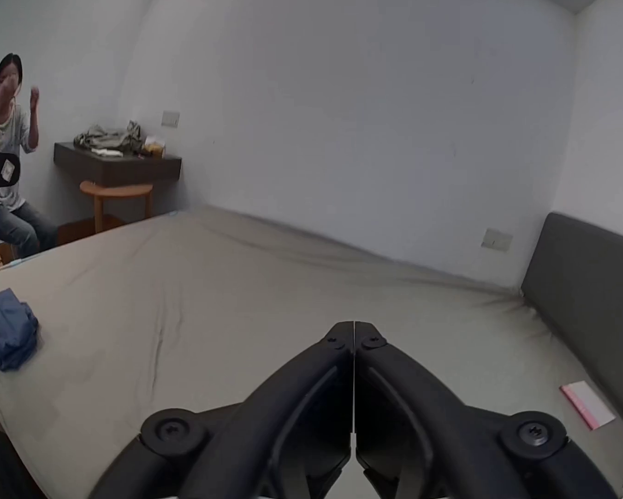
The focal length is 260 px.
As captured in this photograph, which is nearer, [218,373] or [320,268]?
[218,373]

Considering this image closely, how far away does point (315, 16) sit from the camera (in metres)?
1.081

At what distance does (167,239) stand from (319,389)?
115.8 centimetres

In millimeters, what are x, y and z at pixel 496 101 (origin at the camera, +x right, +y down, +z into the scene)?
(944, -752, 964)

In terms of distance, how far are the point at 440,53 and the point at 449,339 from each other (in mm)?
1351

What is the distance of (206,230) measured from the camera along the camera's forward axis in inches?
48.50

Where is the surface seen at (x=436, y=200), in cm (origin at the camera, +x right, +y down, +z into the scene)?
(63.9, -24.4, 122.5)

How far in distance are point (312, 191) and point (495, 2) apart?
1593mm

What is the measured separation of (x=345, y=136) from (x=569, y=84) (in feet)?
4.639

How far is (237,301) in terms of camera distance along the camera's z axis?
79.3 centimetres

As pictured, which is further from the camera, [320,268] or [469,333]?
[320,268]

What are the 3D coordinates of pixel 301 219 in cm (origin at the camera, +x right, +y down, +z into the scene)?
(-5.6, -16.3, 146.1)

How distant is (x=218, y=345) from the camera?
61.2 cm

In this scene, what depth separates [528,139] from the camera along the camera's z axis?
3.179 feet

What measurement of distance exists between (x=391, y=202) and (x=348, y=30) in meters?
0.991

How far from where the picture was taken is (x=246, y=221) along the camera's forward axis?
146.3cm

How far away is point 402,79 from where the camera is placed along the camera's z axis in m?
1.080

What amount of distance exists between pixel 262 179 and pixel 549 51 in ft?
6.206

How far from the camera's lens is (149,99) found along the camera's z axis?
153.5cm

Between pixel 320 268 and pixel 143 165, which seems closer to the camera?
pixel 320 268

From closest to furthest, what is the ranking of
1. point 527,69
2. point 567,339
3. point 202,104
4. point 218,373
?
point 218,373
point 567,339
point 527,69
point 202,104

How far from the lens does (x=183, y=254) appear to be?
0.969m

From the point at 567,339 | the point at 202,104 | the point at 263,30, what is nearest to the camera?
the point at 567,339
